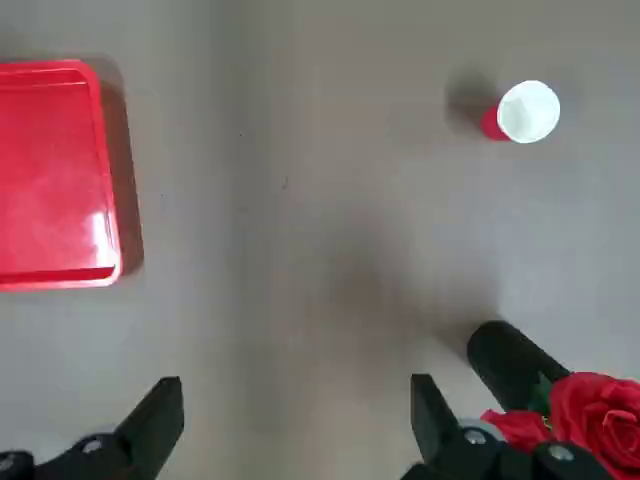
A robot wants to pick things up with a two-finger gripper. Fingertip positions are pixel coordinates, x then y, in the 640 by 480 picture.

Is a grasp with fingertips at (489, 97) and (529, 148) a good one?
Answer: Yes

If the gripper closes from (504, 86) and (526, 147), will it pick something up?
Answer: Yes

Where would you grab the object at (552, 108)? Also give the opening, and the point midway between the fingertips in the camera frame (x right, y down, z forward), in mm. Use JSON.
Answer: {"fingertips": [[510, 81], [528, 148]], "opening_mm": 90, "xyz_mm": [263, -168, 510]}

